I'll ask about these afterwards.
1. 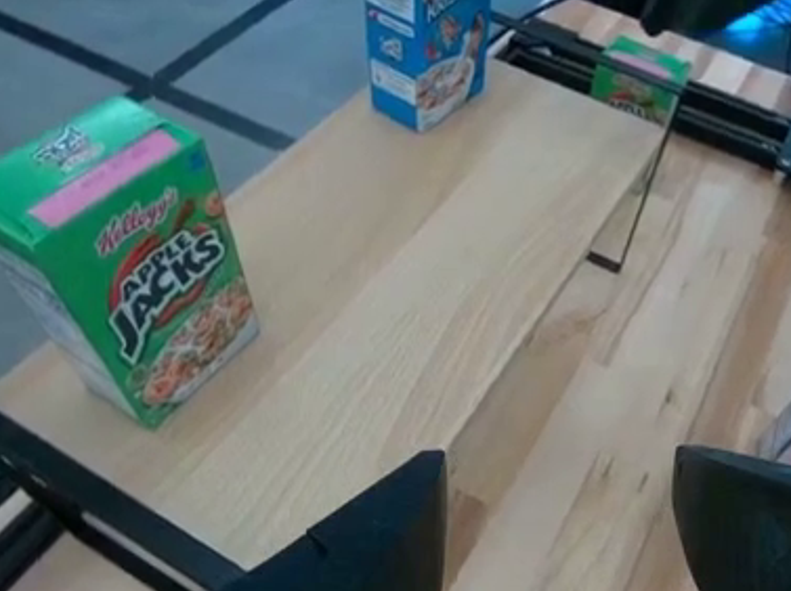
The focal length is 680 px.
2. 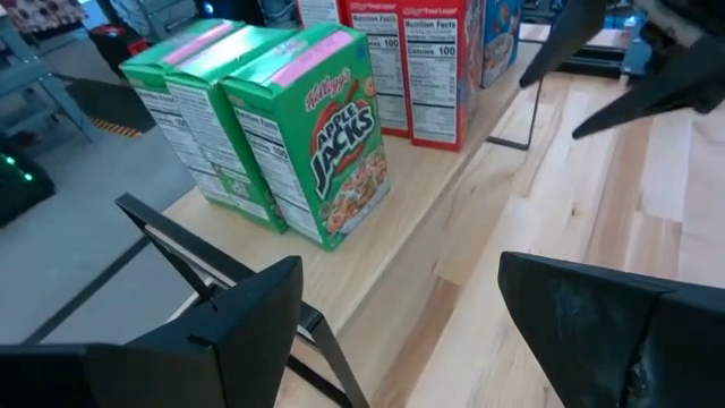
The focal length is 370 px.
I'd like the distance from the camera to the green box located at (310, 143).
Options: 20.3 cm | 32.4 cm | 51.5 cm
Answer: 20.3 cm
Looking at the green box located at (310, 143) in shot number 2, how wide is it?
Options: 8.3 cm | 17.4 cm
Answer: 8.3 cm
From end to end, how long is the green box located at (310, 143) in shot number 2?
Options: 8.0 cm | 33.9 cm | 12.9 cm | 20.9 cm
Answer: 12.9 cm
